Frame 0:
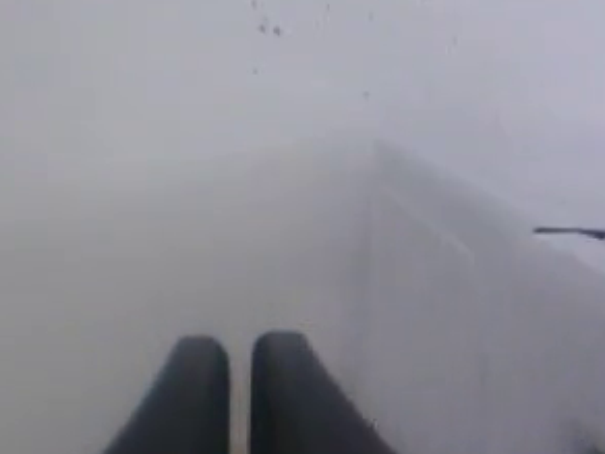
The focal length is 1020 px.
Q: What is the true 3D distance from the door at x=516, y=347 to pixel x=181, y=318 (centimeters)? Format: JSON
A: {"estimate_cm": 30.7}
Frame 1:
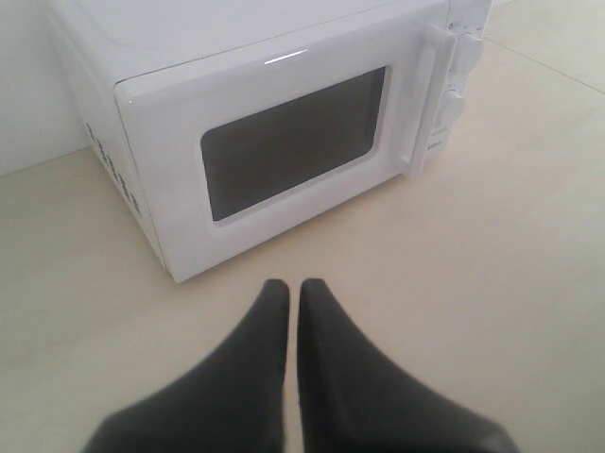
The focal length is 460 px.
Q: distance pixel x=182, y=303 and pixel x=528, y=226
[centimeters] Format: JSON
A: {"estimate_cm": 42.3}
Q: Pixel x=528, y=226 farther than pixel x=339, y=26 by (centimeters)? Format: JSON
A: {"estimate_cm": 17.1}
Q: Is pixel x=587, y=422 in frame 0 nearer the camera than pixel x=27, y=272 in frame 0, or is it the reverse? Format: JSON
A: {"estimate": "pixel x=587, y=422 in frame 0"}
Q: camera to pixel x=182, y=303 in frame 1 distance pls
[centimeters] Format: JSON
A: {"estimate_cm": 49.0}
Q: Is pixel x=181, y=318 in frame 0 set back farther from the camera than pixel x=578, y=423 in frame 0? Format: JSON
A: {"estimate": true}
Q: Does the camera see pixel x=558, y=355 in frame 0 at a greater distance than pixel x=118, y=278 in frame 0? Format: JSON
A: {"estimate": false}
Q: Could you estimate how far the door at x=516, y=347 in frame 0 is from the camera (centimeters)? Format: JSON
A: {"estimate_cm": 36.3}
